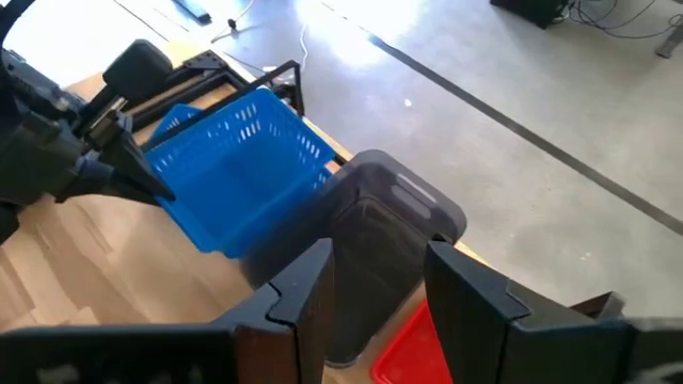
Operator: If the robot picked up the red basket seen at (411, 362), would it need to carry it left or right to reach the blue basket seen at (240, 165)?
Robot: left
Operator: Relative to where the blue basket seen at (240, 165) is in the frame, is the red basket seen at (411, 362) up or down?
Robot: down
